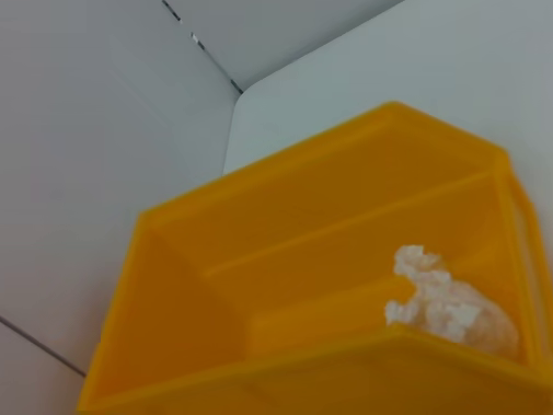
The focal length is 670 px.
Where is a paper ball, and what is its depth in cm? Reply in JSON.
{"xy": [449, 300], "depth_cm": 31.3}
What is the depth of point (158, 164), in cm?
55.6
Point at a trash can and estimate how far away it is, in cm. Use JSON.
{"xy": [252, 382], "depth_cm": 29.1}
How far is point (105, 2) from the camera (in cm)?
58.3
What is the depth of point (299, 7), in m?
0.66
